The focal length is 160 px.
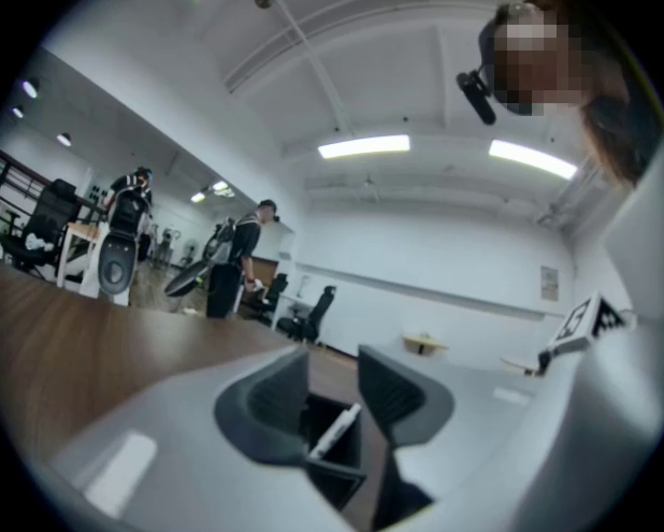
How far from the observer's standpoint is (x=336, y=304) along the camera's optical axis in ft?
9.951

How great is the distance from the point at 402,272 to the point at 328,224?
1.904 meters

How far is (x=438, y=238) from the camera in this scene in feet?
8.210

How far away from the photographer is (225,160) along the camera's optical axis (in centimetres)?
197.6

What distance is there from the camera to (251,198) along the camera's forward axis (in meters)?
2.584

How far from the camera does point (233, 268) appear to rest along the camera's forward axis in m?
1.300

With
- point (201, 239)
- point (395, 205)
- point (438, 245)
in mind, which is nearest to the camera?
point (438, 245)

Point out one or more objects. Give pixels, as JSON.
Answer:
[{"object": "marker", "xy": [334, 429]}, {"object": "holder", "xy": [338, 466]}]

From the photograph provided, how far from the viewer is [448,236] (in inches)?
95.81

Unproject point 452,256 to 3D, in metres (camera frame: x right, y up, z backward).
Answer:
(2.015, 0.164, -2.335)

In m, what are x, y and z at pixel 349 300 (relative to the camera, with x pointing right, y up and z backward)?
(0.328, -0.639, -2.951)

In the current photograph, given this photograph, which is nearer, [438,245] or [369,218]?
[438,245]

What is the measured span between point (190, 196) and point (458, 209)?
743.0 centimetres

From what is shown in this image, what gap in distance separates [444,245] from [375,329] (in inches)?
73.38

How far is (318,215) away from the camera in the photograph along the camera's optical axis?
3764mm

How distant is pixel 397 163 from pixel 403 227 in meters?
1.139

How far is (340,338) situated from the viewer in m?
2.814
